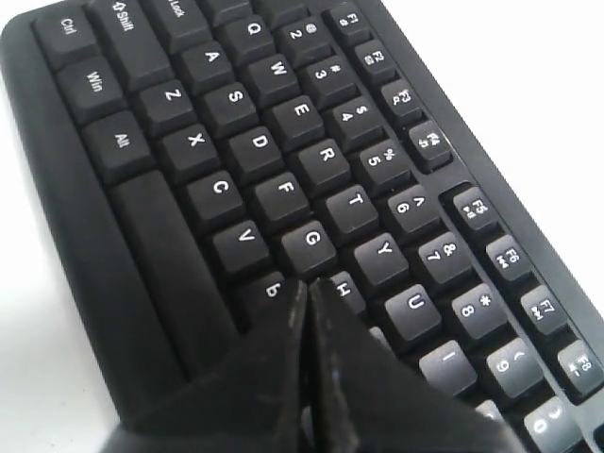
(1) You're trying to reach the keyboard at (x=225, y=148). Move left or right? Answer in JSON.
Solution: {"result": "left"}
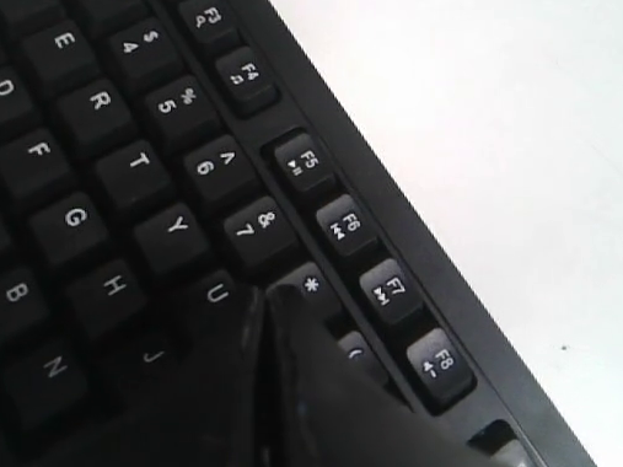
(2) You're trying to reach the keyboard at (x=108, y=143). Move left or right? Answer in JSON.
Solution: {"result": "left"}
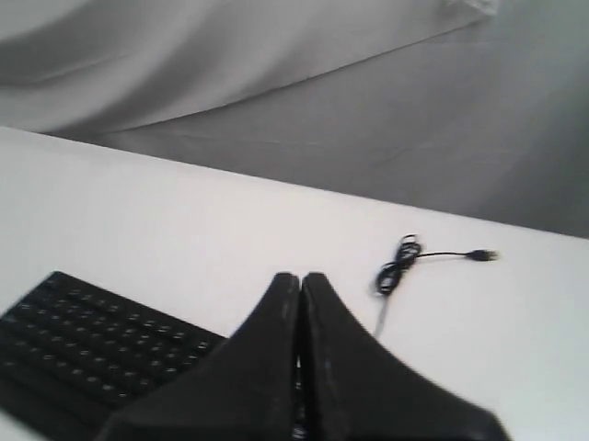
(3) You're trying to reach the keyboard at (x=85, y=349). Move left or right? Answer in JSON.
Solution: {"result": "left"}
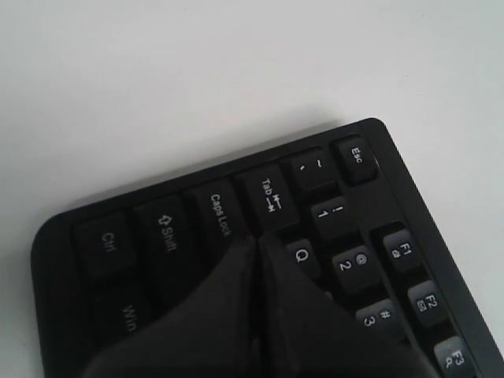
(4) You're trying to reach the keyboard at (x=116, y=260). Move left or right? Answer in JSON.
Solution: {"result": "left"}
